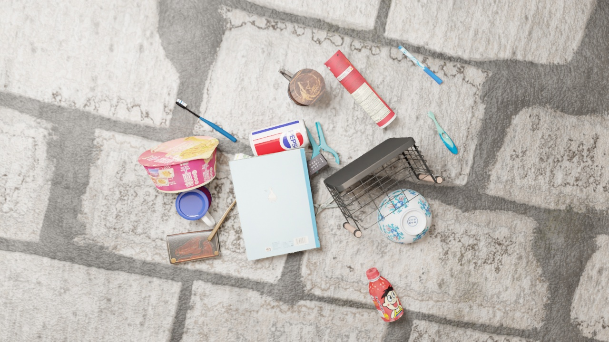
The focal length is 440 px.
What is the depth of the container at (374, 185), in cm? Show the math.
Edge pixels: (340, 210), (422, 155)
True size across the line of sight ~ 23.4 cm
Apparent size = sqrt((422 - 340)**2 + (210 - 155)**2) = 99 px
Distance from the camera = focal length * true size / apparent size = 440 * 23.4 / 99 = 104.0 cm
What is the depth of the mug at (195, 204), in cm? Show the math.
Edge pixels: (205, 187), (205, 224)
True size across the line of sight ~ 8.7 cm
Apparent size = 224 - 187 = 37 px
Distance from the camera = focal length * true size / apparent size = 440 * 8.7 / 37 = 103.5 cm
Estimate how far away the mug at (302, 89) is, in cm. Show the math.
Edge pixels: (279, 69), (322, 96)
True size across the line of sight ~ 11.8 cm
Apparent size = sqrt((322 - 279)**2 + (96 - 69)**2) = 51 px
Distance from the camera = focal length * true size / apparent size = 440 * 11.8 / 51 = 101.8 cm
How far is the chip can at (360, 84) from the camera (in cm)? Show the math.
Edge pixels: (331, 56), (389, 124)
True size across the line of sight ~ 21.7 cm
Apparent size = sqrt((389 - 331)**2 + (124 - 56)**2) = 89 px
Distance from the camera = focal length * true size / apparent size = 440 * 21.7 / 89 = 107.3 cm
